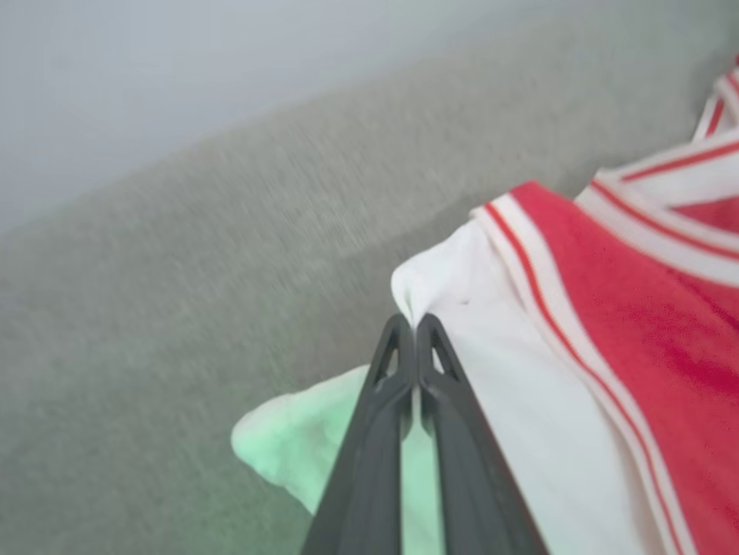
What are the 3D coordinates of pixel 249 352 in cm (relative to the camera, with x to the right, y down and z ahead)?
(-5.1, 3.2, 17.0)

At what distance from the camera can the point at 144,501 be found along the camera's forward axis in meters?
0.15

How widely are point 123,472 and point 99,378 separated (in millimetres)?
39

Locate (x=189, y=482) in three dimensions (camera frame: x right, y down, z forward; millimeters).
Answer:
(-68, 78, 152)

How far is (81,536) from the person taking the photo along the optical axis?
147mm

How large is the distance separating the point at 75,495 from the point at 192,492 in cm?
4.4

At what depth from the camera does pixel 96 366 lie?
168mm

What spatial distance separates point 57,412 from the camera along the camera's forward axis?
0.533 ft

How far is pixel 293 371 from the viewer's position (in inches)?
6.55

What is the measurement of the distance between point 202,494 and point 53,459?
0.06 m

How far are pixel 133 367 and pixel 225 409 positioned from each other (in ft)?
0.14

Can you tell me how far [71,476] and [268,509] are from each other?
76mm

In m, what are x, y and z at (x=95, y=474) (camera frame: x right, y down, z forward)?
(-0.104, 0.075, 0.154)

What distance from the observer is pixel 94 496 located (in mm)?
151

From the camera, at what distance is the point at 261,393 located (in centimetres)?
16.3

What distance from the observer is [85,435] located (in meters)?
0.16

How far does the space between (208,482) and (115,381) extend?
0.187ft

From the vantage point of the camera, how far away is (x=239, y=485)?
151mm
